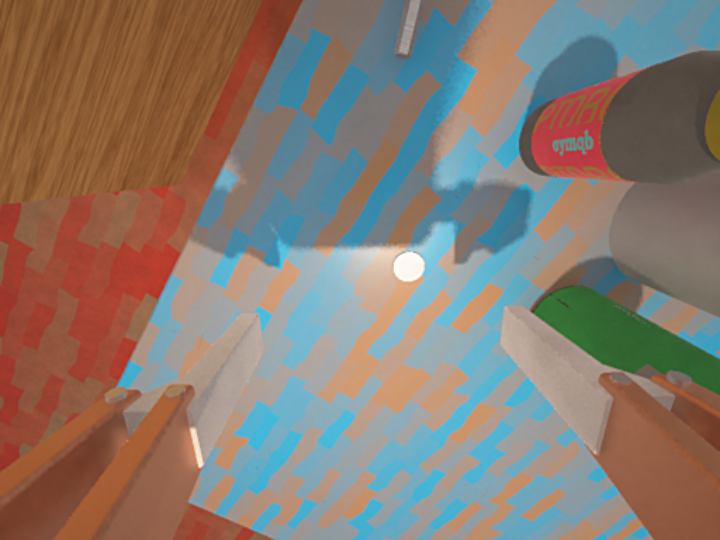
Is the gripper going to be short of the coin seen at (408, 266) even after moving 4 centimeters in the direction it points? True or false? true
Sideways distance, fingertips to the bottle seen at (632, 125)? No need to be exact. right: 8 centimeters
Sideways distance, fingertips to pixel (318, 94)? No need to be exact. left: 3 centimeters
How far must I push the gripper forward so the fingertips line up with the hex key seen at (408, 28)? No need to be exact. approx. 7 centimeters
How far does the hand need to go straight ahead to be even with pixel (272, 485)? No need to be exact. approx. 9 centimeters
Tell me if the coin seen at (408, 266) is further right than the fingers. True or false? true
